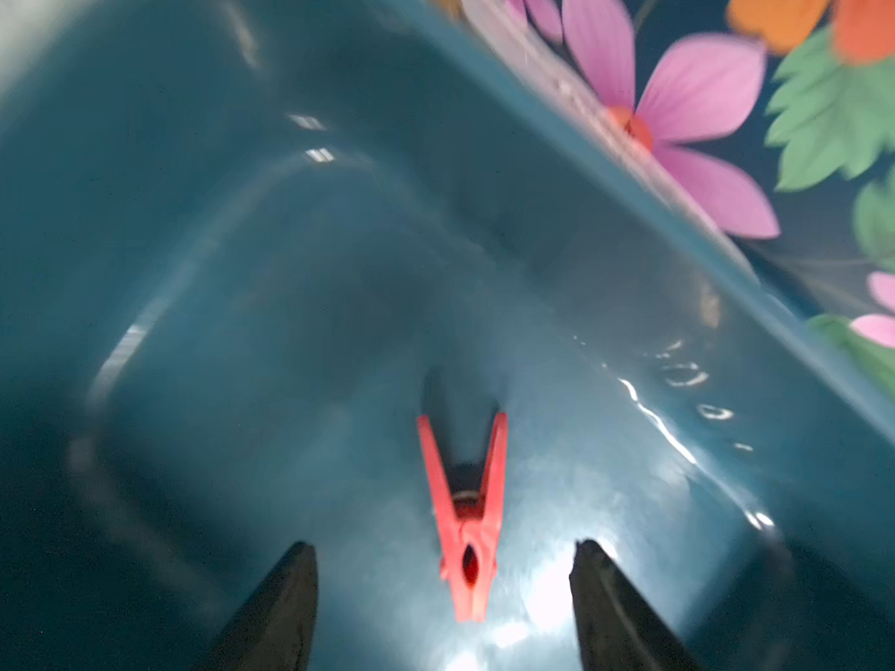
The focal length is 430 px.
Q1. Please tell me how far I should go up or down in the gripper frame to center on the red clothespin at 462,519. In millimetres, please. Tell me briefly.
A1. It's 24 millimeters down.

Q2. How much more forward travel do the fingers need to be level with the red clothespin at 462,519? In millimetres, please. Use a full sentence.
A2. Along the tool axis, the red clothespin at 462,519 sits beyond the tool tip by 32 millimeters.

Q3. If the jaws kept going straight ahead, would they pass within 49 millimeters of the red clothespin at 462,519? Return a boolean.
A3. True

